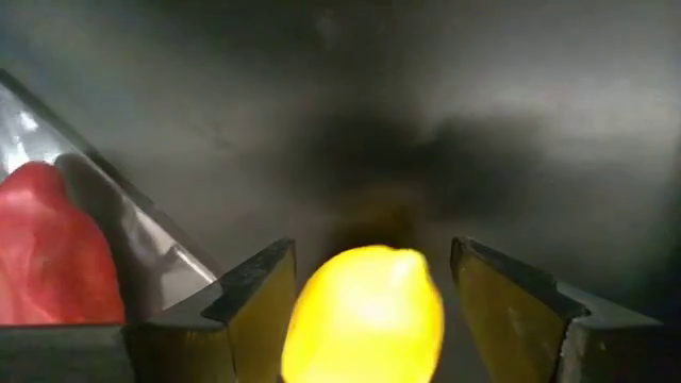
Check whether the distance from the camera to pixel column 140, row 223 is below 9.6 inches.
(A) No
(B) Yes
B
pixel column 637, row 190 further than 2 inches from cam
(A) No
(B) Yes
B
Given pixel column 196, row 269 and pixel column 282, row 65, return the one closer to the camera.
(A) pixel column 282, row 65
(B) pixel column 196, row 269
A
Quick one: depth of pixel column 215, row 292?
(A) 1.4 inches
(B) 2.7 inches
B
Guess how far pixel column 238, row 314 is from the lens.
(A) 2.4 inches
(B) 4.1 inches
A
